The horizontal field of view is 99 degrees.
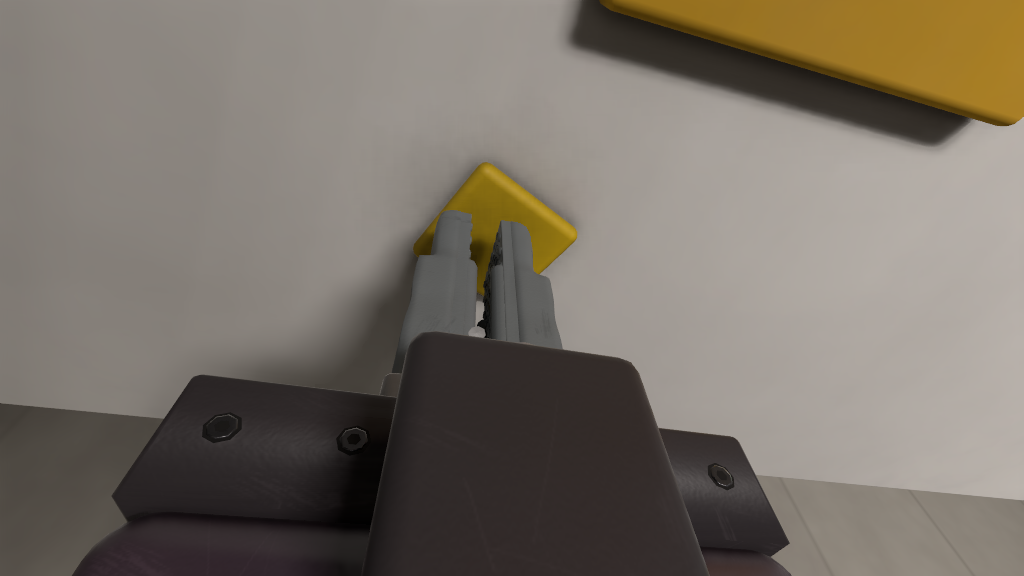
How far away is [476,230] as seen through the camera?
6.74 inches

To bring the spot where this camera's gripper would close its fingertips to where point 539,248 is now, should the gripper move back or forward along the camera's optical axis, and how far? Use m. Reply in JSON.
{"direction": "forward", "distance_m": 0.020}

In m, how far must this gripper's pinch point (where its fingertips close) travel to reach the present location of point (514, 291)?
0.042

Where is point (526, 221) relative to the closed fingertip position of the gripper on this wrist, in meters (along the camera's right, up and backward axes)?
(0.018, 0.012, -0.012)

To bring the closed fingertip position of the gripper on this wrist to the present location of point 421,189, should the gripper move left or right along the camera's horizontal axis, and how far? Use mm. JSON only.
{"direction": "left", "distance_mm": 23}

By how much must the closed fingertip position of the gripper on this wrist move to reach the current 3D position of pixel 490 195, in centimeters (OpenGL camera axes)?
(0.4, 2.0, -0.5)

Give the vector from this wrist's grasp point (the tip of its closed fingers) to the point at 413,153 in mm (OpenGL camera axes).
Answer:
(-24, 35, -2)

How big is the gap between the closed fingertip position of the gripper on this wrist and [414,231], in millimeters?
37

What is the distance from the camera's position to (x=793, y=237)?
0.190m

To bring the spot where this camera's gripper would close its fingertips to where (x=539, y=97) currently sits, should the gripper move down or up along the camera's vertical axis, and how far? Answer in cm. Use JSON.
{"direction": "up", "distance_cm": 5.1}

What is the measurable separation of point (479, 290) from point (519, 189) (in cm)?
4.9

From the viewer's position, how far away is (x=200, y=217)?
0.171m

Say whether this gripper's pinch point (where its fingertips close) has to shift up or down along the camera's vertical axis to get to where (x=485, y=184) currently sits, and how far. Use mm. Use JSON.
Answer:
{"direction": "up", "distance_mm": 24}

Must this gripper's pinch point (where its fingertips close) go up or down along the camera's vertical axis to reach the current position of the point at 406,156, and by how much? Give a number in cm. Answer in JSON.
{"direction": "up", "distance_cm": 3.4}

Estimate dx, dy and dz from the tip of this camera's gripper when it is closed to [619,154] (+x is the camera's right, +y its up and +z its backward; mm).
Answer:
(52, 36, -5)

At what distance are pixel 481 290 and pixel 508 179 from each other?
5.1 centimetres

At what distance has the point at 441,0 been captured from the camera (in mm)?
130

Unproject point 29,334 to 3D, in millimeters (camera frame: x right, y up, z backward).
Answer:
(-225, -22, -205)

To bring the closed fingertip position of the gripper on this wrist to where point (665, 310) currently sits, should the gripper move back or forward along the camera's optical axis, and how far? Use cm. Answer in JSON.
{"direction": "forward", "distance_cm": 5.6}

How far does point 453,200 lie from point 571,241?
49 millimetres
